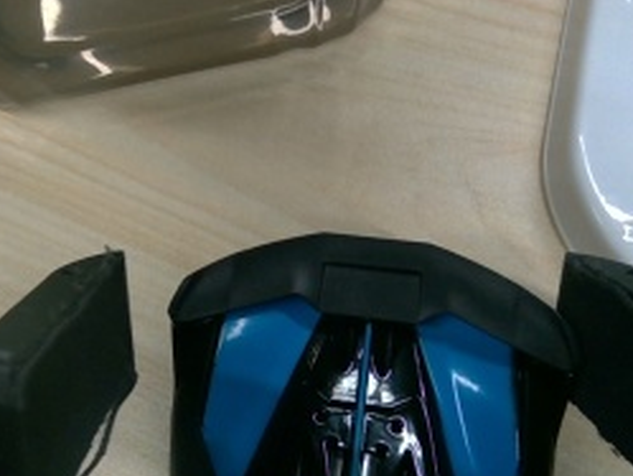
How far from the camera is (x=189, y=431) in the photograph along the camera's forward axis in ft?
0.269

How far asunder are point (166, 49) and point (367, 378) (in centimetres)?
11.1

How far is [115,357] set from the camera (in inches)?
3.51

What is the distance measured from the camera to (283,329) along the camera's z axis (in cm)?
8.3

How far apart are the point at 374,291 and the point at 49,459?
0.052 meters

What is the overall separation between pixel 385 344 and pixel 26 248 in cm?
9.9

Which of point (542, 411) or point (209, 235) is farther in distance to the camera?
point (209, 235)

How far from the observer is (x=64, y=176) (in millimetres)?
140

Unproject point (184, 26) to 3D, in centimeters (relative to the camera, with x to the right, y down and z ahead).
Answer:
(-3.7, -5.8, 15.1)

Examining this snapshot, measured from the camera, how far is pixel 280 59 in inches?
5.78

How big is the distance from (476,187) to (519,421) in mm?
67

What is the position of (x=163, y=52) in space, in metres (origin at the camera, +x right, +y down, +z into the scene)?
(-0.042, -0.050, 0.148)

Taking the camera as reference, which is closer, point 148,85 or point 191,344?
point 191,344

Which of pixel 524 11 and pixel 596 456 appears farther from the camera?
pixel 524 11

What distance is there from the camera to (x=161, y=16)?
0.499 ft

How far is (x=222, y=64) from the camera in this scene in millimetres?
147

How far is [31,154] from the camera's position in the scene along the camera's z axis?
142mm

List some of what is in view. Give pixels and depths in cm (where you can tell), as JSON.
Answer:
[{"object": "clear bin", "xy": [138, 3]}, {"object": "blue-and-black toy car", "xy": [367, 408], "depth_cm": 7.7}]
